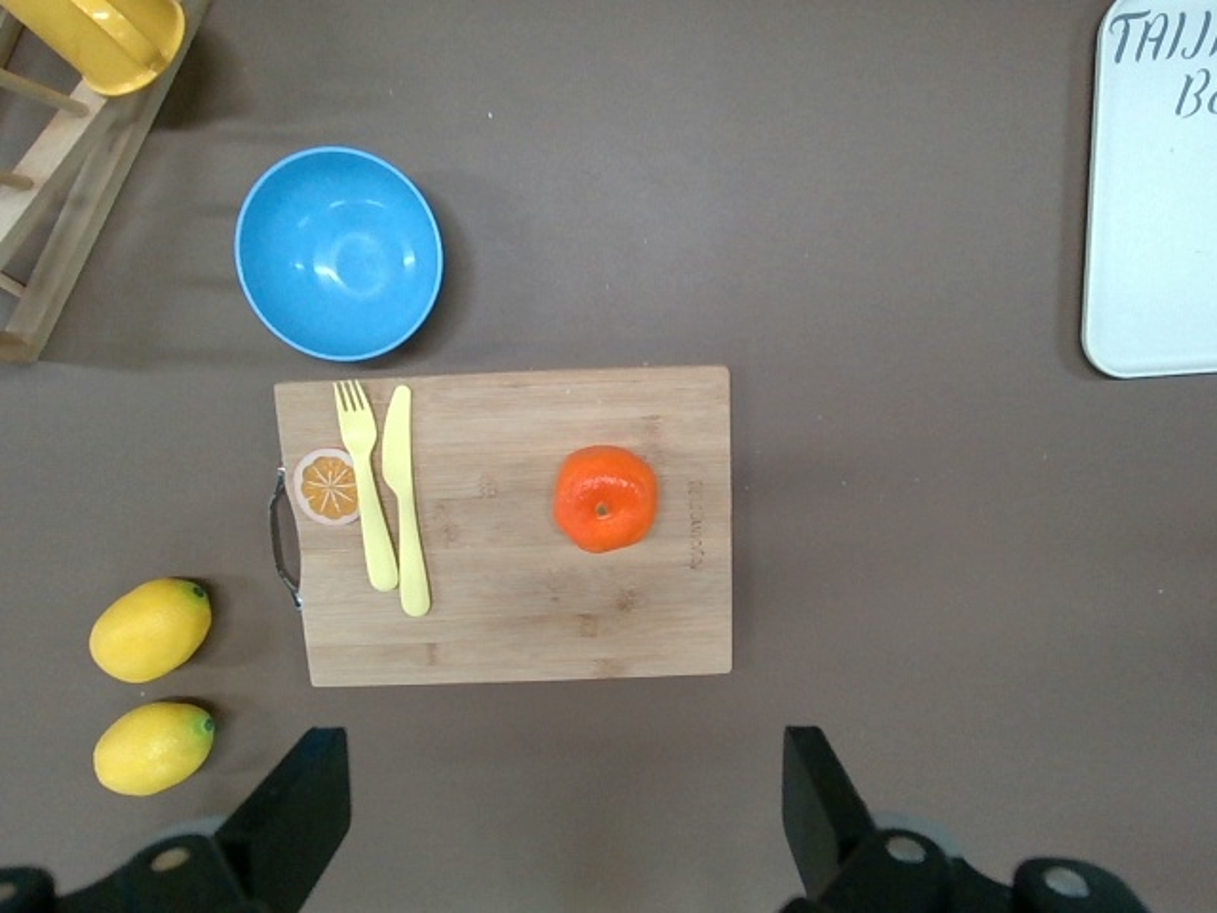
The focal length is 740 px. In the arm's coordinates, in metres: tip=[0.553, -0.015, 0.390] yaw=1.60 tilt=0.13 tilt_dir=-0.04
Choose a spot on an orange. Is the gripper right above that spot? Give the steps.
Orange: at (605, 493)
Spot straight below the gripper: (604, 443)
Gap right in the image ≈ 0.000 m
Gap up in the image ≈ -0.025 m
Image right, in the arm's axes = (cos(yaw), sin(yaw)) = (cos(1.60), sin(1.60)) = (-0.029, 1.000)
Image up, in the arm's axes = (-sin(yaw), cos(yaw)) = (-1.000, -0.029)
Move = gap right × image right + gap up × image up = 0.000 × (-0.029, 1.000) + (-0.025) × (-1.000, -0.029) = (0.025, 0.001) m
New position = tip + move = (0.553, -0.015) + (0.025, 0.001) = (0.578, -0.014) m
Distance to move = √(0.025² + 0.001²) = 0.025 m
Lined up (within 0.02 m)? 0.025 ≥ 0.02, so no
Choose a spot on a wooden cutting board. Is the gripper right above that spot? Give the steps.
Wooden cutting board: at (529, 607)
Spot straight below the gripper: (604, 443)
Gap right in the image ≈ -0.061 m
Gap up in the image ≈ -0.128 m
Image right, in the arm's axes = (cos(yaw), sin(yaw)) = (cos(1.60), sin(1.60)) = (-0.029, 1.000)
Image up, in the arm's axes = (-sin(yaw), cos(yaw)) = (-1.000, -0.029)
Move = gap right × image right + gap up × image up = -0.061 × (-0.029, 1.000) + (-0.128) × (-1.000, -0.029) = (0.130, -0.057) m
New position = tip + move = (0.553, -0.015) + (0.130, -0.057) = (0.683, -0.072) m
Distance to move = √(0.130² + (-0.057)²) = 0.142 m
Lined up (within 0.02 m)? 0.142 ≥ 0.02, so no
